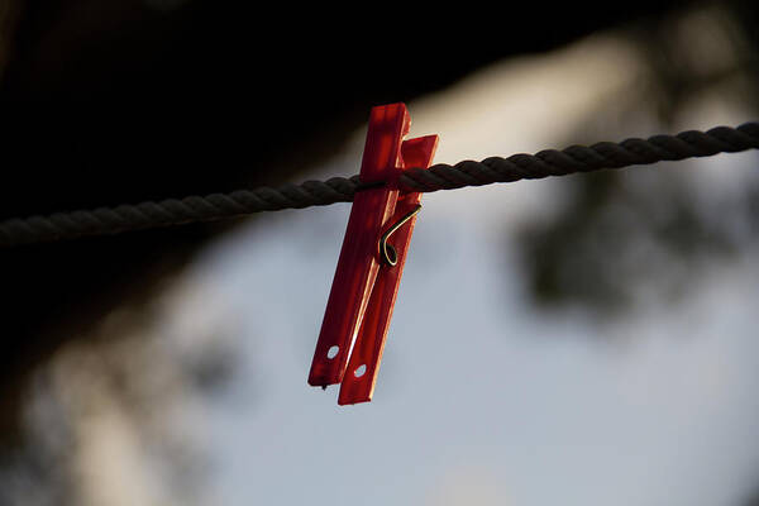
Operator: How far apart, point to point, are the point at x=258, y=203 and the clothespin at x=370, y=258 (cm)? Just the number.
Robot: 3.5
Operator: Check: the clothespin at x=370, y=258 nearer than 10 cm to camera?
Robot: no
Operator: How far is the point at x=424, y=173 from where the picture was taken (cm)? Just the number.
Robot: 29.9
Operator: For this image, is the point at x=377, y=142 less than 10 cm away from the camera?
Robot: no
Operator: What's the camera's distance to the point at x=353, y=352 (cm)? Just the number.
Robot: 30.1
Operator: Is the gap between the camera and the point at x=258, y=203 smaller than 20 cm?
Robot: no
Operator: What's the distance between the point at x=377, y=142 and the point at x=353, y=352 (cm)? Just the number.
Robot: 5.3
